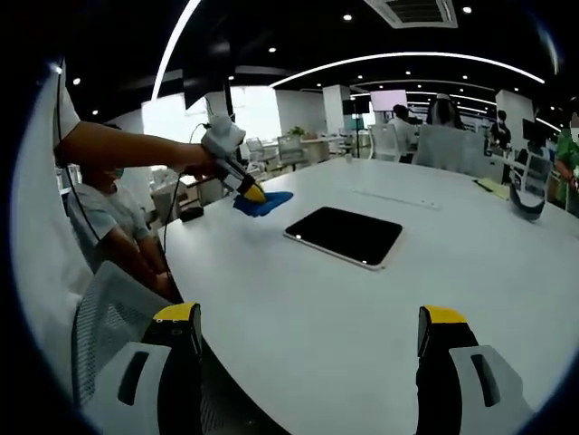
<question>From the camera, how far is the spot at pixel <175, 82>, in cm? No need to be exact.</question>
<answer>Approx. 271 cm</answer>
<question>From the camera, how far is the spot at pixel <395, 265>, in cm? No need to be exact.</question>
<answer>Approx. 28 cm</answer>
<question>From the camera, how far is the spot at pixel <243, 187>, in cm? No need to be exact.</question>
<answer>Approx. 35 cm</answer>
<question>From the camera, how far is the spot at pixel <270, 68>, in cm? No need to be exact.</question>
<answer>Approx. 356 cm</answer>
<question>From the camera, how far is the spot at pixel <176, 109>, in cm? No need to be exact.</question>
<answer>Approx. 305 cm</answer>
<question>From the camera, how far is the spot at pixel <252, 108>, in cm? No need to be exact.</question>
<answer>Approx. 439 cm</answer>
